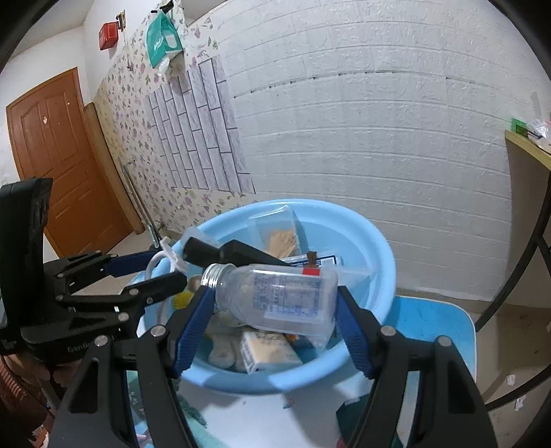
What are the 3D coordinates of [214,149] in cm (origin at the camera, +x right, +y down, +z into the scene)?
(-24.9, -35.2, 82.7)

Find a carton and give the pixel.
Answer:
(268, 351)

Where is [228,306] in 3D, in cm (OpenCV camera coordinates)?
(-2.6, 4.4, 11.9)

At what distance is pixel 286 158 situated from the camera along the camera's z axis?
689 mm

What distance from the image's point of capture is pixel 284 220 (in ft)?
0.976

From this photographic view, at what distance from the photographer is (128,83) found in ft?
2.664

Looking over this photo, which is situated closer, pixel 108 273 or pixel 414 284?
pixel 108 273

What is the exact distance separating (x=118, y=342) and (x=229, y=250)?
0.433 feet

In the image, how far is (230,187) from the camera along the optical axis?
0.917 metres

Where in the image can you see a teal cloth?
(200, 424)

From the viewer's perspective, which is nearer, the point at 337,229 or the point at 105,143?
the point at 337,229

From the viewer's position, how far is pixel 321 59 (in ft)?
1.387

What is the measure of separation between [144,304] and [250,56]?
0.722 metres

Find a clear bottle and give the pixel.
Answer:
(282, 296)

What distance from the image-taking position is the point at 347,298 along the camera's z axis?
0.095 m

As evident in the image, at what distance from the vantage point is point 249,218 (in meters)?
0.304

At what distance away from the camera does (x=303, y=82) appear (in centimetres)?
49.4

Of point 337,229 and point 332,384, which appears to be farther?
point 337,229

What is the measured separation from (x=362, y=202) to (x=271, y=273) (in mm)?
607

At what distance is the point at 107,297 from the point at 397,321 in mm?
283
